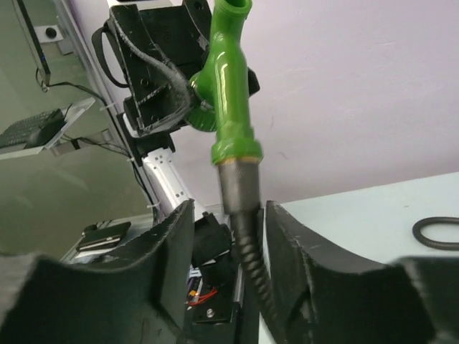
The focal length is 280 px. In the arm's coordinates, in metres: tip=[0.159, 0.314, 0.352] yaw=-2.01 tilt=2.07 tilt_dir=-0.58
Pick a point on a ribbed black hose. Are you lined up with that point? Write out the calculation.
Ribbed black hose: at (244, 222)
Going straight down, the gripper lands at: (230, 205)
Gap right in the picture: about 0.007 m
Gap up in the picture: about -0.012 m
Picture right, in the arm's axes = (cos(yaw), sin(yaw)) = (cos(-2.01), sin(-2.01)) = (-0.425, -0.905)
Picture up, in the arm's axes = (-sin(yaw), cos(yaw)) = (0.905, -0.425)
Move = gap right * picture right + gap up * picture up = 0.007 * (-0.425, -0.905) + (-0.012) * (0.905, -0.425) = (-0.014, -0.001) m
Goal = tip + move = (0.159, 0.314) + (-0.014, -0.001) = (0.145, 0.313) m
Length of the move = sqrt((-0.014)^2 + (-0.001)^2) = 0.014 m
Lined up (within 0.02 m)? 0.014 < 0.02, so yes
